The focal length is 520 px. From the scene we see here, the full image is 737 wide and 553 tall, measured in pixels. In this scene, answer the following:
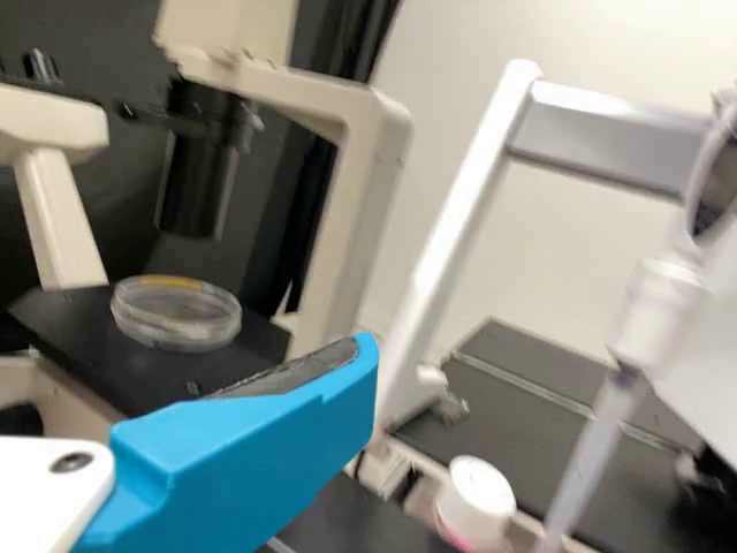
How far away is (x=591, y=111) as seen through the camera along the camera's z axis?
13.60 inches

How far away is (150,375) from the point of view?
1.128ft

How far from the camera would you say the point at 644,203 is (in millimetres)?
963

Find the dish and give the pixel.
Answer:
(176, 312)

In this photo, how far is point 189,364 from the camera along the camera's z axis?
369mm

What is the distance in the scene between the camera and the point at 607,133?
0.339 m

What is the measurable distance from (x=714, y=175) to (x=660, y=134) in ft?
0.169

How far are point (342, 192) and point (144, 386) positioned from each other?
17.5cm

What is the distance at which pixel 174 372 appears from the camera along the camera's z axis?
0.354 metres

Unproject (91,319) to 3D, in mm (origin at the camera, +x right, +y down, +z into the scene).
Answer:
(-210, 33, 396)

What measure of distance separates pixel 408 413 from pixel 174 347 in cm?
18.4

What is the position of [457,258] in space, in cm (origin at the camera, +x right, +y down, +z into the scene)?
(6.5, -1.2, 37.5)

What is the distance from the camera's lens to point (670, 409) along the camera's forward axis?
61.4cm

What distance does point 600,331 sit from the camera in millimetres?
1002

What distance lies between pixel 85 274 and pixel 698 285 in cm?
46.8
